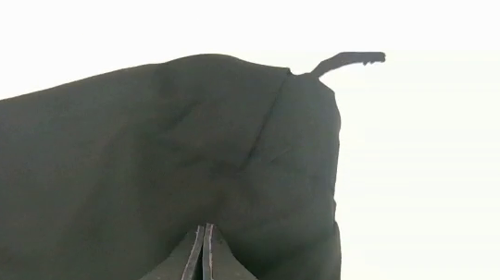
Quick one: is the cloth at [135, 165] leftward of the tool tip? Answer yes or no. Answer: yes
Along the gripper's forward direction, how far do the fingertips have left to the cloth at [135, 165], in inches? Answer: 2.3
